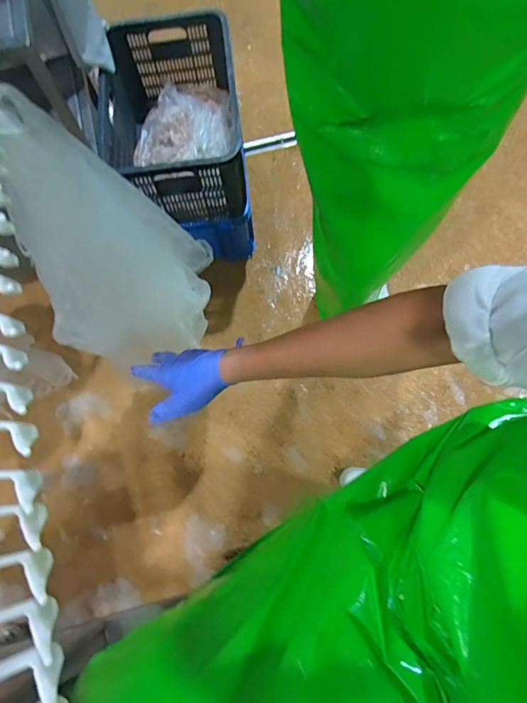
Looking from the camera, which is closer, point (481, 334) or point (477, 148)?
point (481, 334)

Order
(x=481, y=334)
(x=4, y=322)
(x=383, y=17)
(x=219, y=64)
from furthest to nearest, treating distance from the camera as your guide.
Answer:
1. (x=219, y=64)
2. (x=383, y=17)
3. (x=4, y=322)
4. (x=481, y=334)

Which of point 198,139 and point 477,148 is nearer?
point 477,148

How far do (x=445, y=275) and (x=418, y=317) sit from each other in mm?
1361

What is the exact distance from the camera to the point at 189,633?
476mm

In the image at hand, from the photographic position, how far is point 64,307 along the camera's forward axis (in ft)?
2.725

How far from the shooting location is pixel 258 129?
1.775 m

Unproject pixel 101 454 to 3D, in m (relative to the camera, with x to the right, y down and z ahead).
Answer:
(-0.521, 0.329, 1.405)

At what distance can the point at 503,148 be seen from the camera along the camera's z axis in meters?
1.677

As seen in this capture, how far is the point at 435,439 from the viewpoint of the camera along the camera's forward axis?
0.516 metres

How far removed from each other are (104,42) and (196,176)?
425 millimetres

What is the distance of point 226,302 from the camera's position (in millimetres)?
1532

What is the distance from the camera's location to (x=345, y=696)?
393 millimetres

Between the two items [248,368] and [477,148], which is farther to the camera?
[477,148]

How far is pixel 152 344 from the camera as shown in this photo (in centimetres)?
100.4

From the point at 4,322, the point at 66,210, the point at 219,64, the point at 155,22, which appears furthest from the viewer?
the point at 219,64

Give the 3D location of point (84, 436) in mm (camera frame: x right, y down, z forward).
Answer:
(-586, 278, 1435)

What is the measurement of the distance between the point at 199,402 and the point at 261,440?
0.914 meters

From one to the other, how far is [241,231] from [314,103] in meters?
0.786

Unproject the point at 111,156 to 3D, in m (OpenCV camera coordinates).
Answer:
(-0.409, -0.526, 1.181)

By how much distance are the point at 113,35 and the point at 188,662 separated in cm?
152.5

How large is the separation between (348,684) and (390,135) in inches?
27.18

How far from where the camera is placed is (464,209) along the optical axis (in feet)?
5.296
